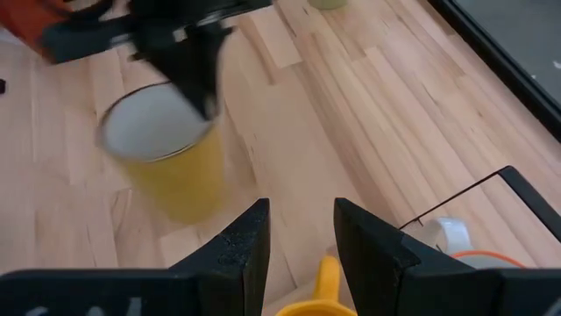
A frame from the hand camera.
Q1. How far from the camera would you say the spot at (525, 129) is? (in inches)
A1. 15.1 inches

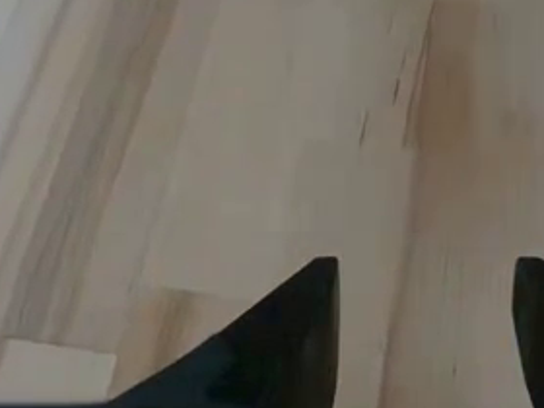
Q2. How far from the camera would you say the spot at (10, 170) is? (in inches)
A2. 10.6 inches

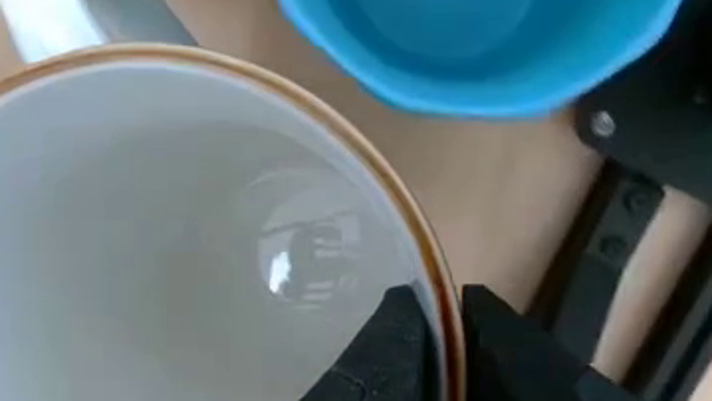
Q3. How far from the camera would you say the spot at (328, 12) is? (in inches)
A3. 5.7 inches

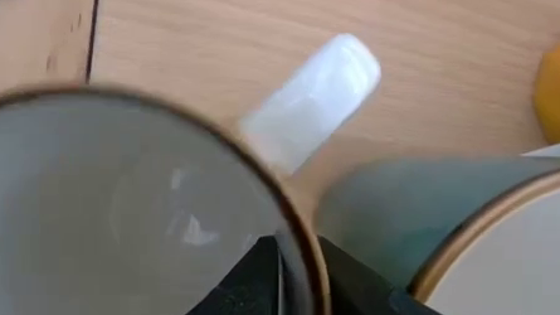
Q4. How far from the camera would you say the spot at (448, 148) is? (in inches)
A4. 8.2 inches

